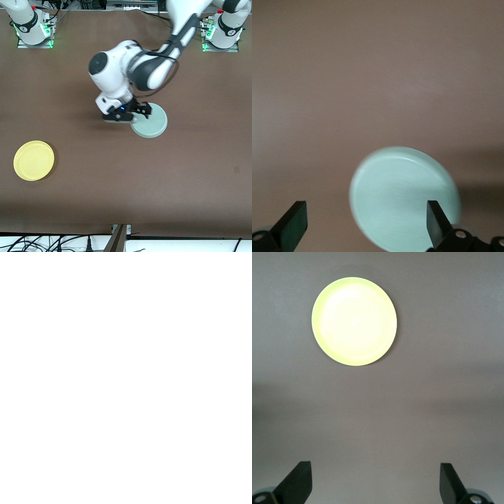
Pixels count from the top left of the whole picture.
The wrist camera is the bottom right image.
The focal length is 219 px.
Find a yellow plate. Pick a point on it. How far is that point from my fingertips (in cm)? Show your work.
Where the fingertips would meet: at (378, 467), depth ≈ 16.4 cm
Yellow plate: at (355, 320), depth ≈ 48.0 cm
Ahead = object depth − fingertip depth = 48.0 − 16.4 = 31.6 cm
Right of the fingertips ≈ -7.3 cm
Down from the fingertips ≈ -20.8 cm
Total distance = √(ahead² + right² + down²) = √(31.6² + (-7.3)² + (-20.8)²) = 38.5 cm
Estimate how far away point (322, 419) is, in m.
0.551
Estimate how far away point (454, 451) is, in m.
0.569
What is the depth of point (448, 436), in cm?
55.8
